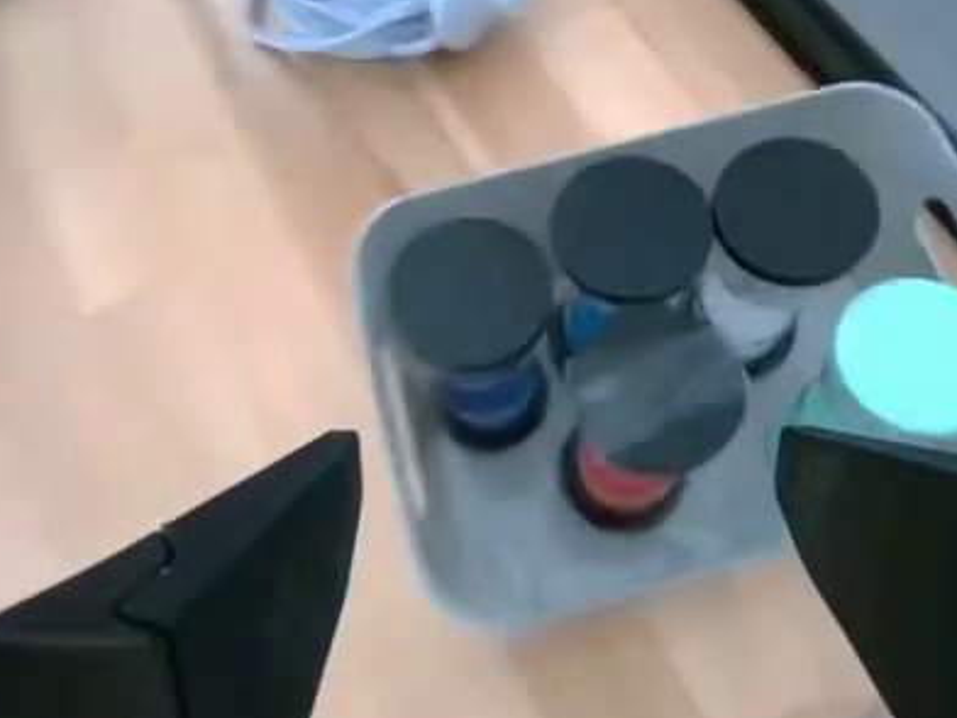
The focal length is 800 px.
The dark cap at (797, 216) lies ahead of the gripper tips, along the gripper axis, by 0.12m.
With the gripper as reference, the dark cap at (797, 216) sits to the right.
